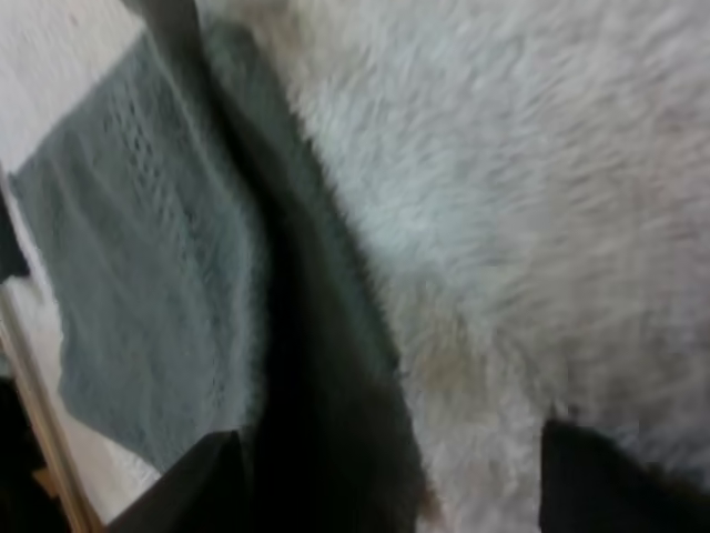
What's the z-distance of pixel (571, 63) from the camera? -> approx. 3.5 inches
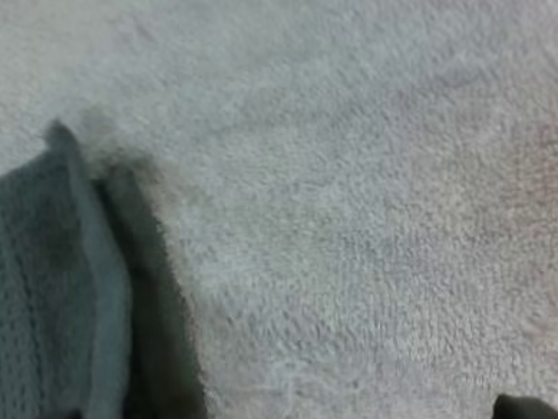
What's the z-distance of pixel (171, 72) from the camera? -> approx. 11.8 inches
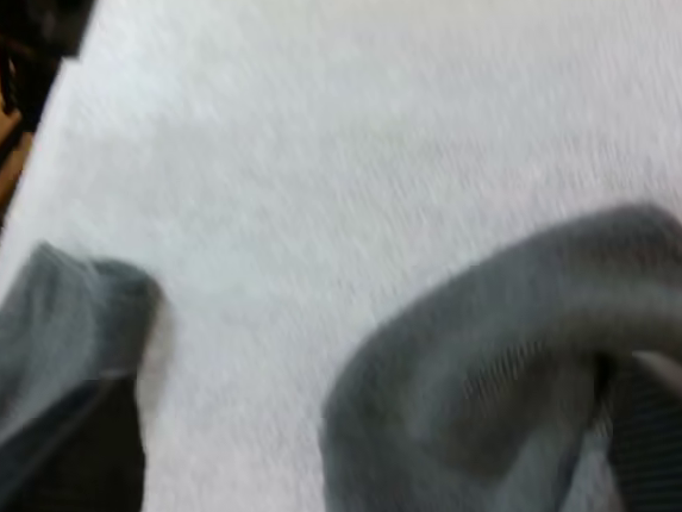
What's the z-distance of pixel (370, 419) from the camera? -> approx. 12.5 inches
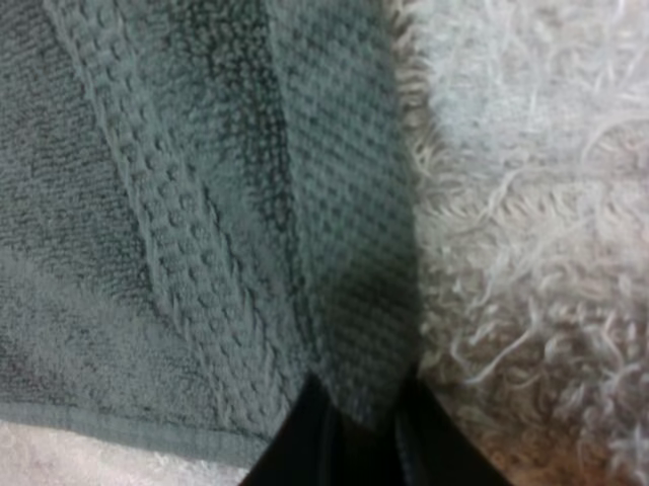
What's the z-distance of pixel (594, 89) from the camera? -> approx. 3.1 inches
